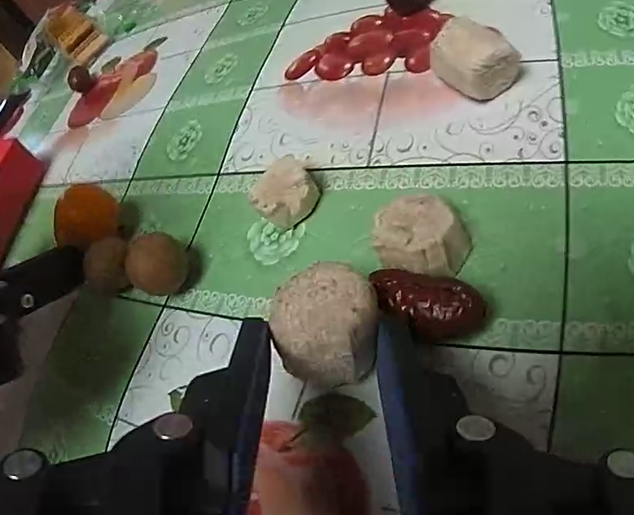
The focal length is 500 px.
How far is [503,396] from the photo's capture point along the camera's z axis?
0.114 meters

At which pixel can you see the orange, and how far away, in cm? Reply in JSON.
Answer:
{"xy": [85, 212], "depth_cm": 19.1}

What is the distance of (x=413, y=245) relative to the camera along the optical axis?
13.2 centimetres

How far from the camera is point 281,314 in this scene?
0.121m

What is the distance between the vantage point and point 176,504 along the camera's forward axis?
0.067 m

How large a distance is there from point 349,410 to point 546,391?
5.1 cm

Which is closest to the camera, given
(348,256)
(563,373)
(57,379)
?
(563,373)

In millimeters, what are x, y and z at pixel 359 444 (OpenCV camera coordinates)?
(11, 48, 123)

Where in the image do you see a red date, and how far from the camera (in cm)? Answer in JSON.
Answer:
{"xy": [430, 303], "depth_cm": 12.2}

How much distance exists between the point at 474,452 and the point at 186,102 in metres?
0.222

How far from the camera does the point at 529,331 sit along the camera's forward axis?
0.393ft

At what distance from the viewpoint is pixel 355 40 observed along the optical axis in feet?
0.680

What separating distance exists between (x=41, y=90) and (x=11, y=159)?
0.163 metres

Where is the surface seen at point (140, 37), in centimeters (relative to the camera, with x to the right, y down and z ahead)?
(-13.1, -15.8, 32.6)

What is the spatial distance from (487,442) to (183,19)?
0.326 meters

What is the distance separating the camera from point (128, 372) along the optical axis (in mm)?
170

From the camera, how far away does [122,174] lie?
0.779 feet

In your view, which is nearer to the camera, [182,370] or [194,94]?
[182,370]

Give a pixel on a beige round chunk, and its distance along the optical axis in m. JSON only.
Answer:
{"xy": [325, 327], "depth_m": 0.116}

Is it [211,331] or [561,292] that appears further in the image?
[211,331]
